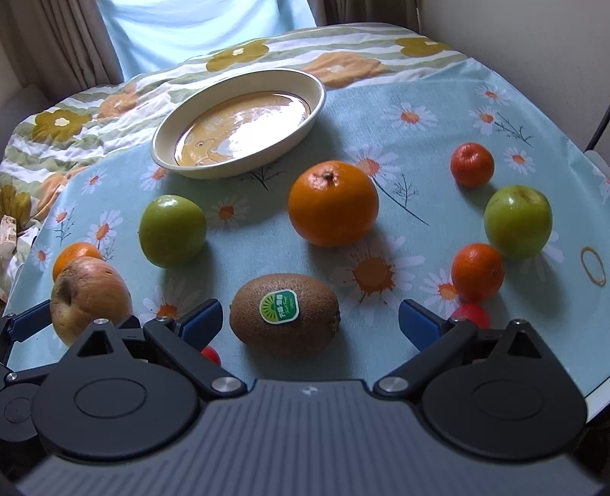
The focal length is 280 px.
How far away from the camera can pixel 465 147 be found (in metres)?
0.200

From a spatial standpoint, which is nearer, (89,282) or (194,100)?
(89,282)

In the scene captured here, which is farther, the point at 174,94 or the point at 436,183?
the point at 174,94

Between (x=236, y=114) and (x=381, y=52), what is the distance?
752mm

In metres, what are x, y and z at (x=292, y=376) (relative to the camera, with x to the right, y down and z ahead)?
(-0.009, 0.084, 0.154)

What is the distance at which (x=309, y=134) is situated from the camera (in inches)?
10.98

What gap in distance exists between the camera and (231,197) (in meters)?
0.245

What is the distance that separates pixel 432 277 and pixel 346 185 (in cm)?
8.3

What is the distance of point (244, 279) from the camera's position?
197 millimetres

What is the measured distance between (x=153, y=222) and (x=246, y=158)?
0.294ft

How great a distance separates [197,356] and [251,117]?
0.967ft

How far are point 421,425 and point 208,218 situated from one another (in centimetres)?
22.7

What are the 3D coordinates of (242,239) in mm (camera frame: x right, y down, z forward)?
(-51, 4, 217)

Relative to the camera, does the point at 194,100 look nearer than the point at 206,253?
No

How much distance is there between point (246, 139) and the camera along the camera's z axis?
0.282 m

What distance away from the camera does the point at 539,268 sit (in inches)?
6.29

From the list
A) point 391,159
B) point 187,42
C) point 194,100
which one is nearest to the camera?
point 391,159

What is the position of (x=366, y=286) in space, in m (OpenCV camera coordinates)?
(0.038, 0.034, 0.180)

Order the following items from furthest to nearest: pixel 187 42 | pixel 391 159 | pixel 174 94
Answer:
pixel 187 42
pixel 174 94
pixel 391 159

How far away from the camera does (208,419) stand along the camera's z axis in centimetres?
4.4

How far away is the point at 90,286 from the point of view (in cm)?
14.3

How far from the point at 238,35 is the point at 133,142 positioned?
94.8 centimetres

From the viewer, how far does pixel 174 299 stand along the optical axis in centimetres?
19.5
